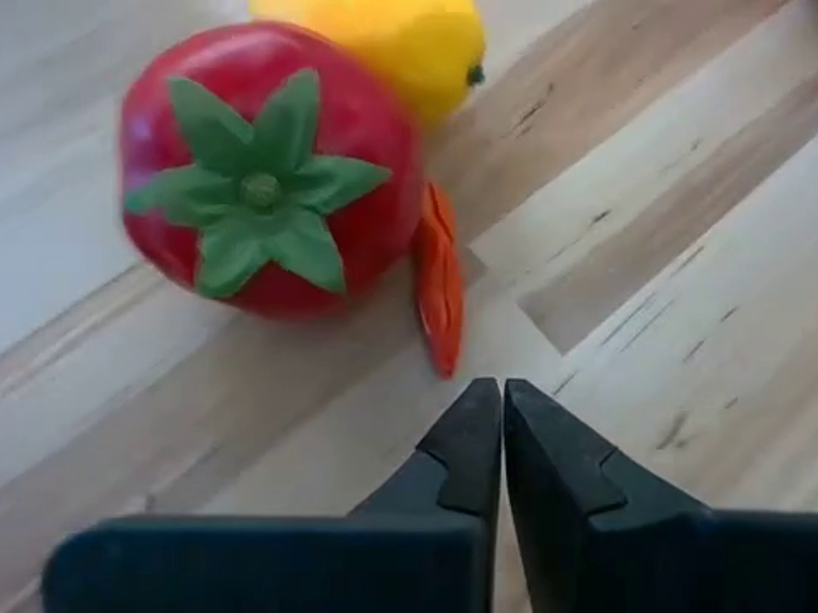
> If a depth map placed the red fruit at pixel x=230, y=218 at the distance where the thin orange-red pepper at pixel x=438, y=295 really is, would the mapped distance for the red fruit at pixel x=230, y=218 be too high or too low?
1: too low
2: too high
2
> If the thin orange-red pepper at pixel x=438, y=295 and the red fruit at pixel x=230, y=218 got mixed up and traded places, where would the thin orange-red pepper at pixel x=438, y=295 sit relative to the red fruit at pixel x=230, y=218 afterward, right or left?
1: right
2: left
2
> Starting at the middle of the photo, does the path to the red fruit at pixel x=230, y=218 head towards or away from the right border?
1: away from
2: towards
1
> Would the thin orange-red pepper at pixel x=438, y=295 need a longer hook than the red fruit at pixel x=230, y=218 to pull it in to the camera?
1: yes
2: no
1
